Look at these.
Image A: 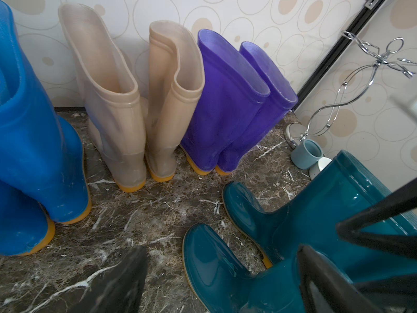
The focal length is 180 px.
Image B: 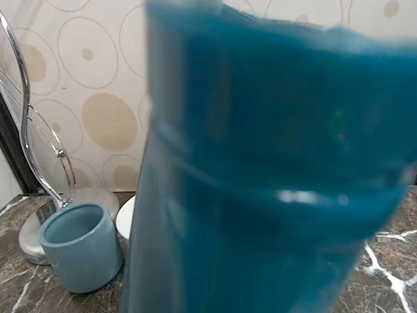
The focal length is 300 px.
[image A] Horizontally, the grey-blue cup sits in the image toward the right.
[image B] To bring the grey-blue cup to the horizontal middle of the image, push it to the right.
